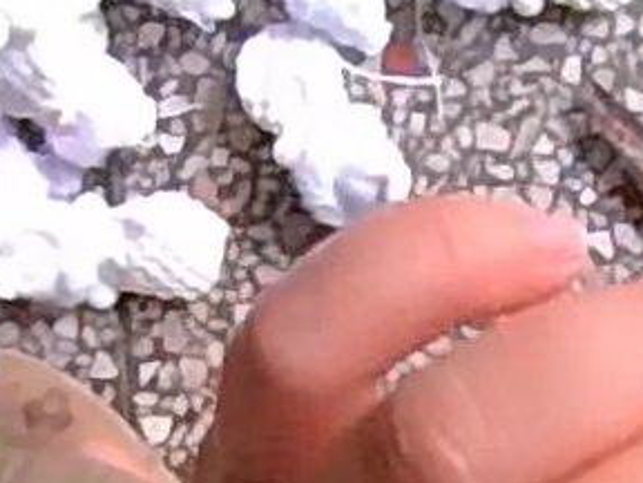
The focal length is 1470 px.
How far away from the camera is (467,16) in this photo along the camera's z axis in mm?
601

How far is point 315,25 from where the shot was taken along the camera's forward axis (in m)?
0.58

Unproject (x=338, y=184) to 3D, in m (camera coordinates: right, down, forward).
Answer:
(0.007, -0.022, 0.571)

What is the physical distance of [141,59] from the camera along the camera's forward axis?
2.049ft

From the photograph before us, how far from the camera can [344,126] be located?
58.7 cm

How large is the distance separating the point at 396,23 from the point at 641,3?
101 mm

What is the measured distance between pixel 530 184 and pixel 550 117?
2.9 cm

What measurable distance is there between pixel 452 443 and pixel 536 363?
11 mm

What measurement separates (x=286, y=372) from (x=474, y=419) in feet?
0.08

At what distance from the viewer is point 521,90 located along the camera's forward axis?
0.59 meters

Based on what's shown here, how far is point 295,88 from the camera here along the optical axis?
589mm

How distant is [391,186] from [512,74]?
2.98 inches

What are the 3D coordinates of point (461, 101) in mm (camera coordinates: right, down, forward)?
(57, -57, 599)

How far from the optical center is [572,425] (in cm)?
13.6

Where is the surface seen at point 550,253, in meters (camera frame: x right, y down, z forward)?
(0.025, 0.001, 0.160)

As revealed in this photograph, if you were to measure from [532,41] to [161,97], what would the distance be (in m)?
0.16

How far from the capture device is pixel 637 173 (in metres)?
0.57

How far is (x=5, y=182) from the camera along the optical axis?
595 millimetres
